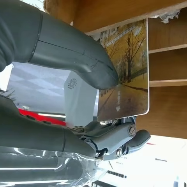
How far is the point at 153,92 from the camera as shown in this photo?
196mm

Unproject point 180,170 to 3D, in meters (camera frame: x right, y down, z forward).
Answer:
(0.287, 0.254, 0.519)

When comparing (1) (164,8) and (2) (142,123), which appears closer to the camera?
(1) (164,8)

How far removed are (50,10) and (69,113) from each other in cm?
115.9

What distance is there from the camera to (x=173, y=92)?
18.0 centimetres

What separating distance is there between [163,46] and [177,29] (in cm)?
1.3

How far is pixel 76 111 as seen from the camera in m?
1.23

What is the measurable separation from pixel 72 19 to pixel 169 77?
9.0cm

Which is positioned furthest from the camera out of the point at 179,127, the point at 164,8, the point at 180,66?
the point at 179,127

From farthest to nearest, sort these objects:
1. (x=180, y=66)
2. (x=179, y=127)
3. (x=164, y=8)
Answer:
(x=179, y=127)
(x=180, y=66)
(x=164, y=8)

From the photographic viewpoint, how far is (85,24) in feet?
0.42

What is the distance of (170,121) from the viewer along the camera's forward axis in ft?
0.56

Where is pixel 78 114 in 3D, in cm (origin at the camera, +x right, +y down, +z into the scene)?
(-10.5, 15.5, 124.5)

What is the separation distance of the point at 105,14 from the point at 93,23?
0.037 ft

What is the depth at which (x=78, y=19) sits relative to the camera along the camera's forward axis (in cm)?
13.7

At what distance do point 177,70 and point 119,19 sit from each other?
5.4 cm

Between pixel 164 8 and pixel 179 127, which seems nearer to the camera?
pixel 164 8

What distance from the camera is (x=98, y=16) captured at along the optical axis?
12.2 centimetres

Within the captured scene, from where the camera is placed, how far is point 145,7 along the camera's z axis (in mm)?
95

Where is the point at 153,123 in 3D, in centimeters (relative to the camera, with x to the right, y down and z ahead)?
(6.7, 3.4, 18.3)

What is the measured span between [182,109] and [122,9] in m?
0.12

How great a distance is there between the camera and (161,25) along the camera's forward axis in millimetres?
111

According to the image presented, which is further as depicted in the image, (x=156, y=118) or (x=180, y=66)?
(x=156, y=118)
